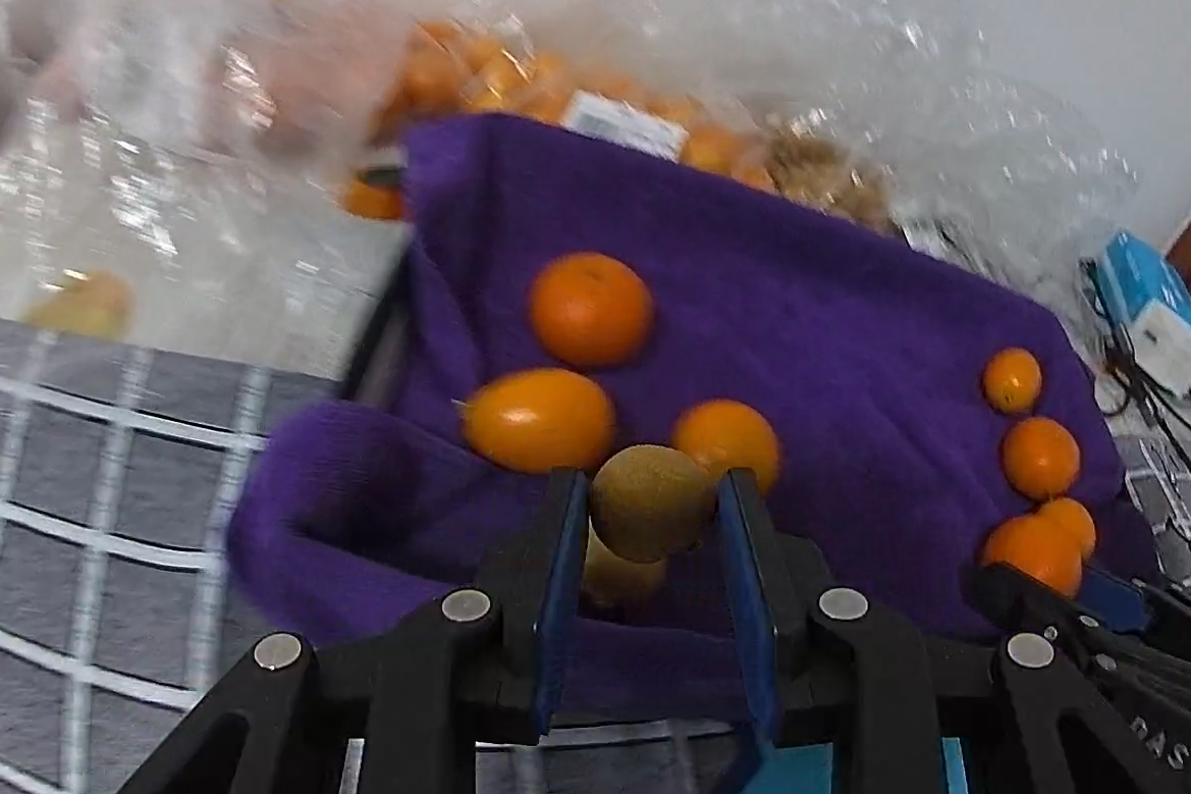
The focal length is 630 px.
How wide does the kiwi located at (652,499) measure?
roughly 2.3 centimeters
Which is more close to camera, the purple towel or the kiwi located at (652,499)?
the kiwi
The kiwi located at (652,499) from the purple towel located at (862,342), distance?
roughly 19.5 centimeters
